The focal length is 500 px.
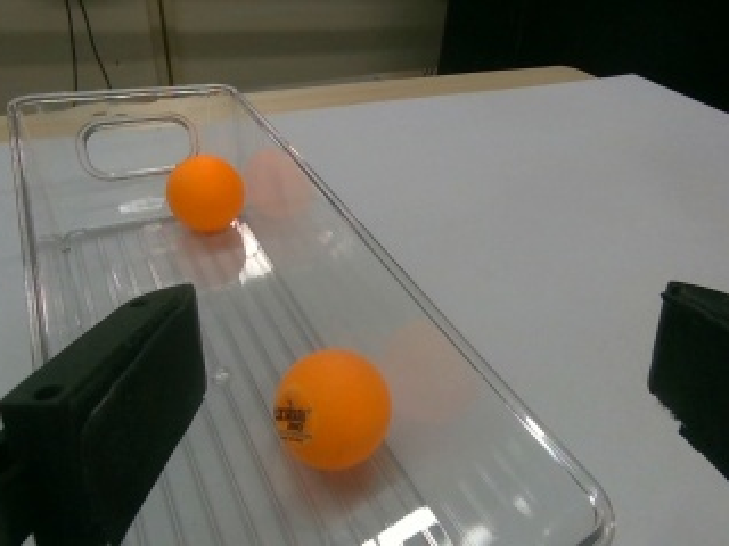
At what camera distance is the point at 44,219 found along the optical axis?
9.83 inches

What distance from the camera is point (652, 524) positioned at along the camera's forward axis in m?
0.177

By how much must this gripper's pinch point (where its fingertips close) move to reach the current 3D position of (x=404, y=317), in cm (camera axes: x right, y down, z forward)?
(0.1, 0.7, 5.1)

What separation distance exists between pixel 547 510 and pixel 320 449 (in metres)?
0.068

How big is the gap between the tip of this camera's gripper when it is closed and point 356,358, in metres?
0.062

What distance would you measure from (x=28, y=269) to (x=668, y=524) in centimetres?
22.9

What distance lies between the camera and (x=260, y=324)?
232mm

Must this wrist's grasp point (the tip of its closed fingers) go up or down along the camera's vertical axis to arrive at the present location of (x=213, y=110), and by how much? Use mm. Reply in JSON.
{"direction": "up", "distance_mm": 93}

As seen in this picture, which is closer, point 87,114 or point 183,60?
point 87,114

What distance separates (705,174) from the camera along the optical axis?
0.425 m

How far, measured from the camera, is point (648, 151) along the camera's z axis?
451mm

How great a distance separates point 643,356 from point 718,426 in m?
0.199

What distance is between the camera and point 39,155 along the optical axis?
234 mm

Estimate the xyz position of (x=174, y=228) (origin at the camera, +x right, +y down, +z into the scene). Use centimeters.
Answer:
(-10.6, -2.5, 27.7)

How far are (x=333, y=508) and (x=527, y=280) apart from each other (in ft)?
0.556

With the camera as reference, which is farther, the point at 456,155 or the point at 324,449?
the point at 456,155

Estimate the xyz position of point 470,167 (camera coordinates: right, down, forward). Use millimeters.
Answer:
(82, -82, 381)

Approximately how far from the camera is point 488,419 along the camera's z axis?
0.133m

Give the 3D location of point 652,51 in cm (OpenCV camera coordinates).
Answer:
(59.0, -45.5, 99.0)

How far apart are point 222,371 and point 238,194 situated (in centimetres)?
10.1

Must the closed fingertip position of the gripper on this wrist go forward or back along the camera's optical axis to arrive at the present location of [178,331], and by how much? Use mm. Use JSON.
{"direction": "back", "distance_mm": 37}

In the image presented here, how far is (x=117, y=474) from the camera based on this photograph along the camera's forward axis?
0.203 ft

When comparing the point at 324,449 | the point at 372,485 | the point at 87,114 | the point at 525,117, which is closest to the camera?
the point at 324,449

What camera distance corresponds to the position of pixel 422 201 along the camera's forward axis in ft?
1.095

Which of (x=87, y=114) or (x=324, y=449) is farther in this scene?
(x=87, y=114)

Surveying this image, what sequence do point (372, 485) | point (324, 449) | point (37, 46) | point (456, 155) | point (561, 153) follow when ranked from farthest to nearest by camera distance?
point (37, 46)
point (561, 153)
point (456, 155)
point (372, 485)
point (324, 449)

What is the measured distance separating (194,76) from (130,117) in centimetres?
133.4
